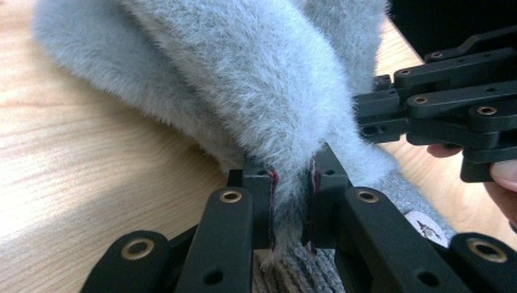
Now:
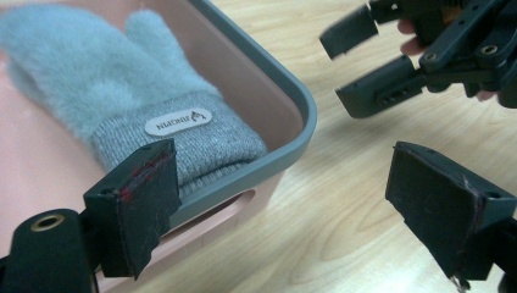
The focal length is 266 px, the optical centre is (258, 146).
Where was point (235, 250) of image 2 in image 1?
out of view
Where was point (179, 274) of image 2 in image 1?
out of view
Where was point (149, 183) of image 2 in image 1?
on the gripper
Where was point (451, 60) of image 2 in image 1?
moved
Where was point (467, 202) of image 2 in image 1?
on the gripper
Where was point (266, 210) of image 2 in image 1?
out of view
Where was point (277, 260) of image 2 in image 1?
out of view
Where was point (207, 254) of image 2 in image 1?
out of view
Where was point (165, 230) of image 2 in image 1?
on the gripper
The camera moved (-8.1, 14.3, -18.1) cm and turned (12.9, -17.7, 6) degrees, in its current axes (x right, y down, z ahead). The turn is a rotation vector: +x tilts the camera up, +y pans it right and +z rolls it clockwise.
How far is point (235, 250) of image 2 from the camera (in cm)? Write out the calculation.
Match in image 1: out of view, so can't triangulate
Depth by eye ≈ 17.6 cm
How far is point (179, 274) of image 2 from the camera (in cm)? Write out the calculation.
Match in image 1: out of view, so can't triangulate
Depth by eye ≈ 16.3 cm
